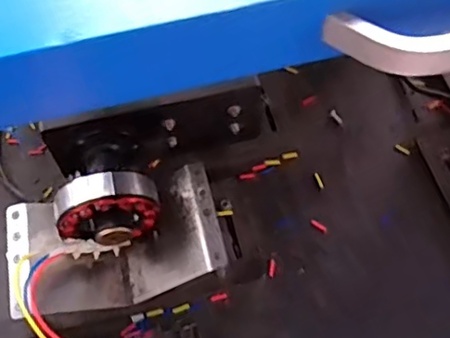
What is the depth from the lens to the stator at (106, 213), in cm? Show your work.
Edges: (52, 208), (161, 208)
Physical span across the line of sight ≈ 9.2 cm
Span in pixels = 161 − 52 = 109 px
Focal length ≈ 580 px
Depth = focal length × physical span ÷ span in pixels = 580 × 9.2 ÷ 109 = 49.0 cm
